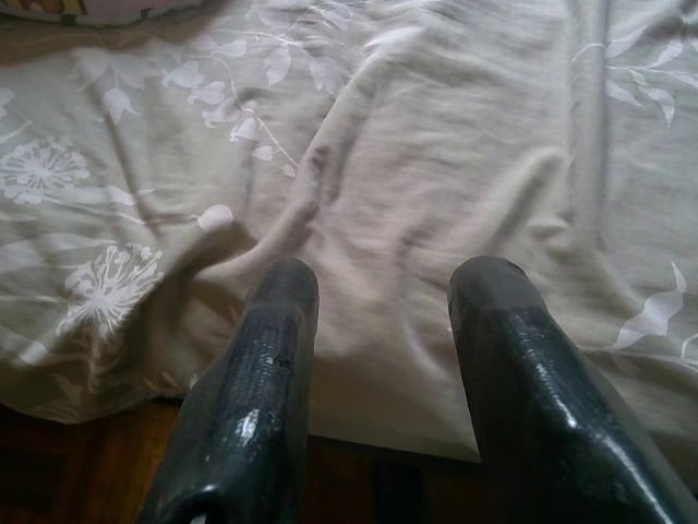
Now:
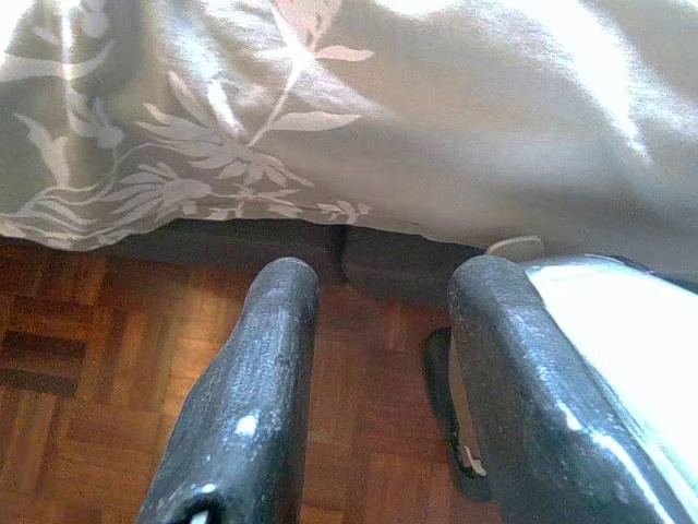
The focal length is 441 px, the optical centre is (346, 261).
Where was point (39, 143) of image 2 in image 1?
[60, 386]
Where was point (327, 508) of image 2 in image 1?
out of view
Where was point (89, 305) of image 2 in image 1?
hidden
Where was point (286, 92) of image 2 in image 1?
hidden
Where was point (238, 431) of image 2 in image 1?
on the gripper
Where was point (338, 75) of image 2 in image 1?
hidden
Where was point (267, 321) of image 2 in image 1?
on the gripper
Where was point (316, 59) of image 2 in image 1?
hidden
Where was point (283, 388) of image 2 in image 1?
on the gripper
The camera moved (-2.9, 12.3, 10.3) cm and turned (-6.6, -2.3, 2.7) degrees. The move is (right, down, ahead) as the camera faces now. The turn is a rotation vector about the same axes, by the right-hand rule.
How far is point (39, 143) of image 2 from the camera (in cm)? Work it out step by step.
In image 1: (60, 386)
Lens distortion: small
With the camera's turn undone = (60, 386) rotated by (6.6, 2.3, -2.7) degrees = (96, 342)
Parallax in y = 342 - 143 = 199 px
Pixels from centre = 342 - 261 = 81 px
Depth = (focal length × move down - pixels from centre × move ahead) / parallax = (441 × 12.3 - 81 × 10.3) / 199 = (5424.3 - 834.3) / 199 = 4590 / 199 = 23.1 cm
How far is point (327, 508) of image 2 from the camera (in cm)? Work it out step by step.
In image 1: out of view, so can't triangulate
Depth ≈ 60.3 cm
